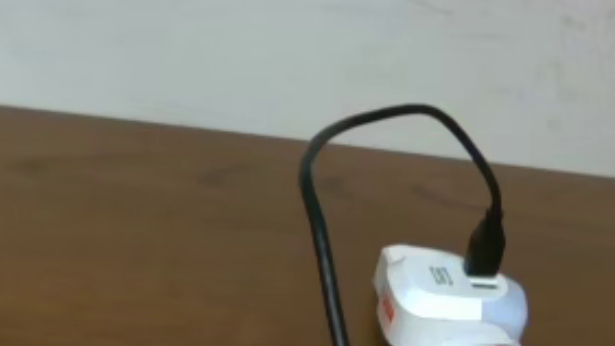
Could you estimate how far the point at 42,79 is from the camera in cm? around 57.8 centimeters
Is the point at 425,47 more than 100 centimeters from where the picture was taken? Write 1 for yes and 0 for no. 0
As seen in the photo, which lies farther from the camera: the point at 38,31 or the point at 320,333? the point at 38,31
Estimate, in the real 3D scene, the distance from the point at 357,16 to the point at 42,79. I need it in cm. around 26.0 centimeters
